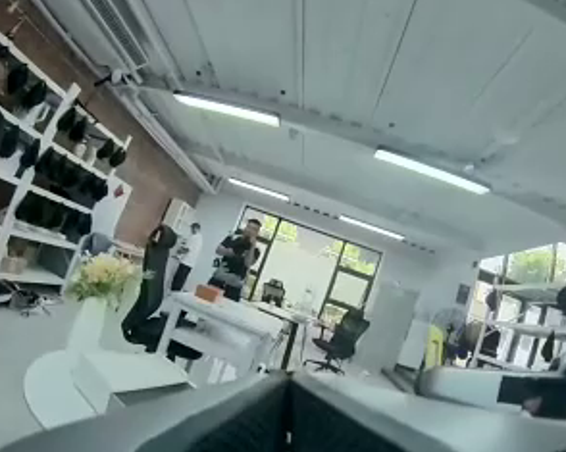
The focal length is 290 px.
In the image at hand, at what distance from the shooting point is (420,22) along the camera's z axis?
1562 mm

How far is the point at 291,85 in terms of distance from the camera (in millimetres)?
2745

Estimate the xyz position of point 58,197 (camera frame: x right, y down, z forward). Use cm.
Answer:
(-215.0, -28.2, 236.6)

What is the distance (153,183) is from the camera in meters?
4.724

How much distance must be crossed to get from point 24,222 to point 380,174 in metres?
4.073

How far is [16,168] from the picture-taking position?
6.061ft

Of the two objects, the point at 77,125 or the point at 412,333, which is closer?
the point at 77,125

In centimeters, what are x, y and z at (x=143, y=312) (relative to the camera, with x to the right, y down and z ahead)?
(-91.5, 57.0, 175.0)

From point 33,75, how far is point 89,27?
83.4cm

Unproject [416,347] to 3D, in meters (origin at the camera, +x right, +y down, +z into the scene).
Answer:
(2.588, 2.344, 5.078)

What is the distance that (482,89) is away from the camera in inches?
72.65

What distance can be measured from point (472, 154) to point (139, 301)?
325.8cm

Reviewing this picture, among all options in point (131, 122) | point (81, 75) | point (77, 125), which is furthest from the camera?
point (131, 122)

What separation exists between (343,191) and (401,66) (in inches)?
111.04

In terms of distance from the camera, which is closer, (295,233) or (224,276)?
(224,276)

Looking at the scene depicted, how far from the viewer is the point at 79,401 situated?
48.7cm

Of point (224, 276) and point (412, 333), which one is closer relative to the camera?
point (224, 276)

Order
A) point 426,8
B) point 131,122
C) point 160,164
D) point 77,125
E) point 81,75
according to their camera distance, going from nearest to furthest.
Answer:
1. point 426,8
2. point 77,125
3. point 81,75
4. point 131,122
5. point 160,164

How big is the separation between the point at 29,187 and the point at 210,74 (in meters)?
2.175

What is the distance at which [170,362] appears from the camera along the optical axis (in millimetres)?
735

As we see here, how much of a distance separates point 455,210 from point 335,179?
188.0cm

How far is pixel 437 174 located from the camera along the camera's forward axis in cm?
254.9

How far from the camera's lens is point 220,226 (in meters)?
5.674
